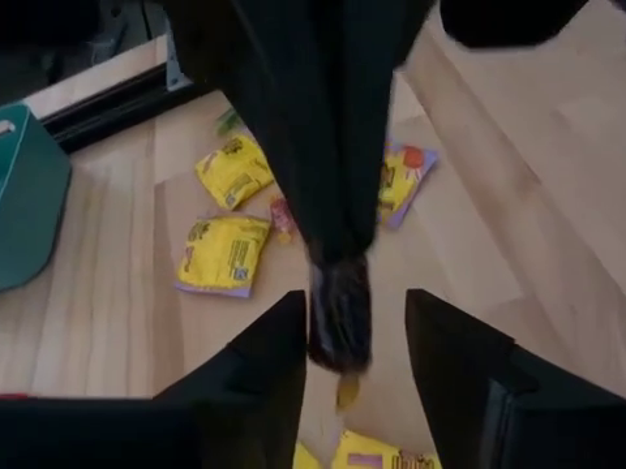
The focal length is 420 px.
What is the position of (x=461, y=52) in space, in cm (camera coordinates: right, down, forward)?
(14.5, -17.8, 41.2)

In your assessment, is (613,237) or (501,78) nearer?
(613,237)

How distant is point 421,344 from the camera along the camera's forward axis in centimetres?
9.2

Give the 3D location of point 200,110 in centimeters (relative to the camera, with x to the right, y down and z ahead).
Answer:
(-13.1, -14.5, 49.1)

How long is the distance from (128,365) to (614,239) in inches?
14.30

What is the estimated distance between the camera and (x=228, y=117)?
0.456 m

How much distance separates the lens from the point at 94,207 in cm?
45.4

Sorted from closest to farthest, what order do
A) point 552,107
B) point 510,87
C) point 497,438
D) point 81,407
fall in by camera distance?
point 81,407, point 497,438, point 552,107, point 510,87

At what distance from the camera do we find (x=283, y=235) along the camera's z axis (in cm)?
35.0

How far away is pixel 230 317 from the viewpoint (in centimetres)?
32.8

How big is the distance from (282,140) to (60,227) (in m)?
0.455

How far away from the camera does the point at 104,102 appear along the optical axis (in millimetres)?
527

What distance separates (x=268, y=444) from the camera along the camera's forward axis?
0.062 metres

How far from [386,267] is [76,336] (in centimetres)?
27.4

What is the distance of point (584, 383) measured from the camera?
2.41 inches

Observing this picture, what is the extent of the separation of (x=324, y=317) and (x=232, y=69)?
2.63 inches

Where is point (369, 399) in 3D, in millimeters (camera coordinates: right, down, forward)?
(36, 104, 266)

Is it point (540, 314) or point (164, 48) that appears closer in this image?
point (540, 314)

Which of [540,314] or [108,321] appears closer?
[540,314]

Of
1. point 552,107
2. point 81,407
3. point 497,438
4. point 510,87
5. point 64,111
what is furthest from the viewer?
point 64,111

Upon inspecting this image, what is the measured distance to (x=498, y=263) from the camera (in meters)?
0.288

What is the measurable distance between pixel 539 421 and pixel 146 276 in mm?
372

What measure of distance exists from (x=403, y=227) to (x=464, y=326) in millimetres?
248
